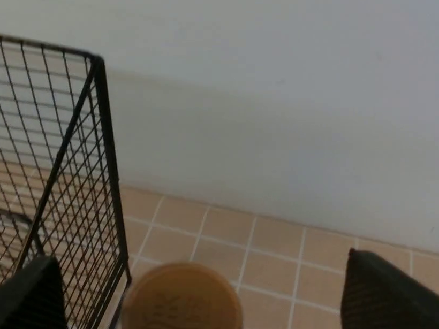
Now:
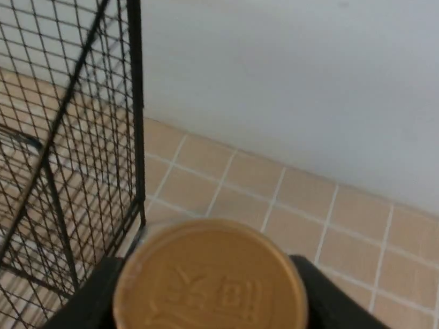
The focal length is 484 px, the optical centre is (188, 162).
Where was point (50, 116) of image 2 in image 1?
[36, 195]
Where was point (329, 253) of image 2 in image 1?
[305, 287]
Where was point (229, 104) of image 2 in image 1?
[197, 162]
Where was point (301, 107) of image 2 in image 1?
[259, 158]
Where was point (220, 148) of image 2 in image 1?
[195, 205]
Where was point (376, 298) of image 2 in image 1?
hidden
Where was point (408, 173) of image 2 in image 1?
[363, 206]
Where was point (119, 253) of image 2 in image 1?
[108, 310]
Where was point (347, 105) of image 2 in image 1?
[298, 151]
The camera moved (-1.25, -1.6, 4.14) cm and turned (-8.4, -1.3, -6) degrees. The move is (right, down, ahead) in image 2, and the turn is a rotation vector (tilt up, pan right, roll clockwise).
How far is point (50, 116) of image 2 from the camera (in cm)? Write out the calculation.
In image 1: (36, 195)
Lens distortion: small
Without the rotation = (36, 195) rotated by (8.4, 1.3, 6) degrees = (49, 109)
Shift in y = 109 - 116 = -7 px, too small to triangulate
Estimated depth: about 48.0 cm
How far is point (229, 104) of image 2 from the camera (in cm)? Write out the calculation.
In image 1: (197, 162)
Lens distortion: small
Without the rotation = (197, 162) rotated by (8.4, 1.3, 6) degrees = (212, 92)
Shift in x = 212 - 229 = -17 px
Pixels from centre = 212 - 188 = 24 px
Depth = (focal length * move right - pixels from centre * move ahead) / shift = (484 * (-1.25) - 24 * 4.14) / (-17) = (-605 - 99.36) / (-17) = -704.36 / (-17) = 41.4 cm
